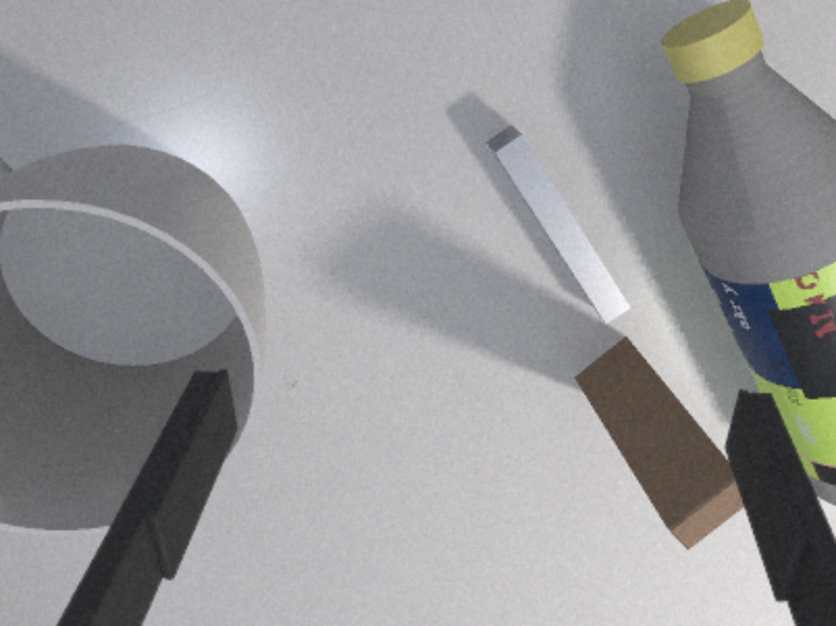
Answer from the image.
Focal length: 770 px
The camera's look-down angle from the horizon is 63 degrees.
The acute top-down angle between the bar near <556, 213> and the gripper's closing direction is 56 degrees.
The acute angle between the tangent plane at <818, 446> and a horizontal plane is 56 degrees.
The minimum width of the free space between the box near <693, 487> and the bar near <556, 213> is 0.8 inches.
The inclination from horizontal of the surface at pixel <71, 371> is 80 degrees.
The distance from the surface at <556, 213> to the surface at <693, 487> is 4.1 inches.
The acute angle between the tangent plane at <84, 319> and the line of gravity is 90 degrees.
